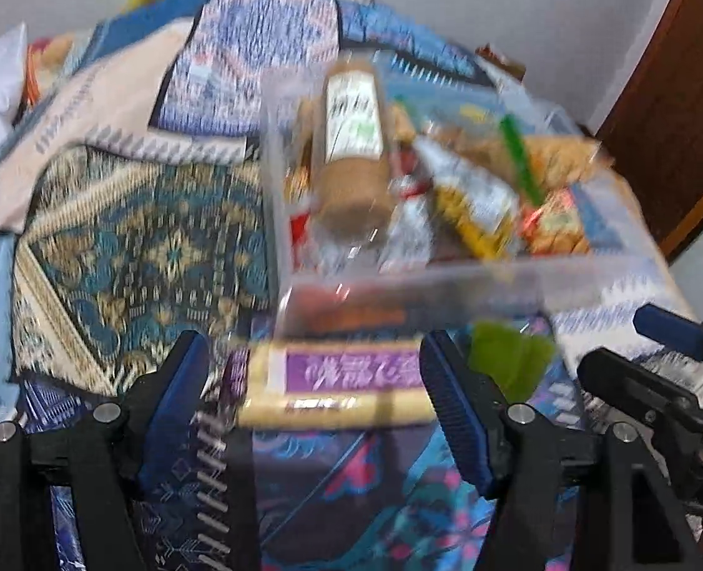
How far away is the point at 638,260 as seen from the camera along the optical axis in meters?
0.299

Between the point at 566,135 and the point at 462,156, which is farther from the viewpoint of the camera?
the point at 566,135

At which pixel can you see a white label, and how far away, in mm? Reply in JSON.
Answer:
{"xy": [353, 147], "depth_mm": 165}

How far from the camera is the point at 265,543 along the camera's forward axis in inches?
5.30

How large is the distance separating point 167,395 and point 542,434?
0.276 ft

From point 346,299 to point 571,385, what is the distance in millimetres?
165

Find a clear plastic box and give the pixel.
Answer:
[441,281]

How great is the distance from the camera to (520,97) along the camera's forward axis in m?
0.470

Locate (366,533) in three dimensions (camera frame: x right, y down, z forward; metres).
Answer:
(0.009, 0.112, 0.146)

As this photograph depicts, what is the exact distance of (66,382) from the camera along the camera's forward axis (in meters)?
0.151

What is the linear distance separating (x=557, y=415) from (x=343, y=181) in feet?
0.598

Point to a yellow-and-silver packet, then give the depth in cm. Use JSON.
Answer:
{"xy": [472, 209], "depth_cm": 16.1}

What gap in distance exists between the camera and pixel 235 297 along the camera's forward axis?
206mm

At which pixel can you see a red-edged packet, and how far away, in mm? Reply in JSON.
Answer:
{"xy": [556, 222], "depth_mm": 240}

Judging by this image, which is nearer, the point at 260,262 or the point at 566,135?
the point at 260,262

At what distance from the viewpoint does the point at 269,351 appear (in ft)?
0.565

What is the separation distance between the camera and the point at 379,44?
1.235 feet

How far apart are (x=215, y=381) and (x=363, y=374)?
0.073 meters

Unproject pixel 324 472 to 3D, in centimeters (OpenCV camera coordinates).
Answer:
(-1.0, 8.6, 16.1)

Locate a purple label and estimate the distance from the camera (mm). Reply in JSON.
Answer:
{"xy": [338, 384], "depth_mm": 166}

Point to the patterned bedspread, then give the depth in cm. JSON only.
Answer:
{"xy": [141, 241], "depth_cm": 21.3}

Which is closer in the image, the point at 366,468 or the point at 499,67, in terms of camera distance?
the point at 366,468

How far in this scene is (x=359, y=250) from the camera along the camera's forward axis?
7.01 inches
